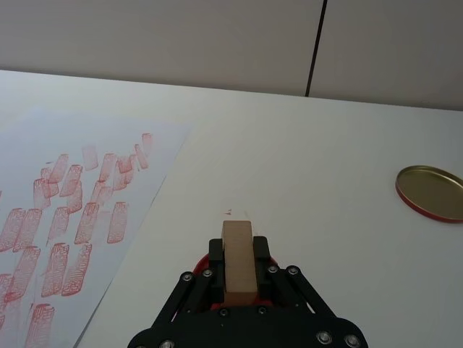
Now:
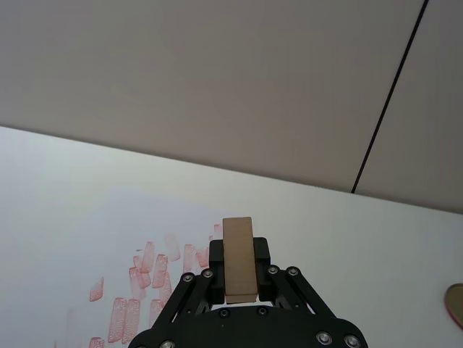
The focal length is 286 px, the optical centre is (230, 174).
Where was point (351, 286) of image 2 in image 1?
[293, 180]
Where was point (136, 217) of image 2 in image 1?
[51, 132]
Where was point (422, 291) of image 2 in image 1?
[371, 179]
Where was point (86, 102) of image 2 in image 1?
out of view
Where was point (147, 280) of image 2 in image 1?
[54, 189]
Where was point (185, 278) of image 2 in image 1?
on the gripper
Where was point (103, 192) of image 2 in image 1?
[15, 112]
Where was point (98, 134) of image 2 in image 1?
[16, 57]
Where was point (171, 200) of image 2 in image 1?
[95, 114]
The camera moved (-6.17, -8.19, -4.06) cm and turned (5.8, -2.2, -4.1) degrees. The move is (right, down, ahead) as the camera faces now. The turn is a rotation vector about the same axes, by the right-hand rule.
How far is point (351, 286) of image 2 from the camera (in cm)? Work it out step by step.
Same point in image 1: (293, 180)
Lens distortion: small
Corrected for the turn = (293, 180) rotated by (-5.8, 2.2, 4.1) degrees = (304, 214)
Parallax in y = 214 - 286 = -72 px
Pixels from centre = 214 - 174 = 40 px
Depth = (focal length * move down - pixels from centre * move ahead) / parallax = (286 * (-8.19) - 40 * (-4.06)) / (-72) = (-2342.34 - (-162.4)) / (-72) = -2179.94 / (-72) = 30.3 cm
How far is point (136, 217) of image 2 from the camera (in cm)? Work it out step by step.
Same point in image 1: (51, 132)
Lens distortion: small
Corrected for the turn = (51, 132) rotated by (-5.8, 2.2, 4.1) degrees = (70, 150)
Parallax in y = 150 - 217 = -67 px
Pixels from centre = 150 - 174 = -24 px
Depth = (focal length * move down - pixels from centre * move ahead) / parallax = (286 * (-8.19) - (-24) * (-4.06)) / (-67) = (-2342.34 - 97.44) / (-67) = -2439.78 / (-67) = 36.4 cm
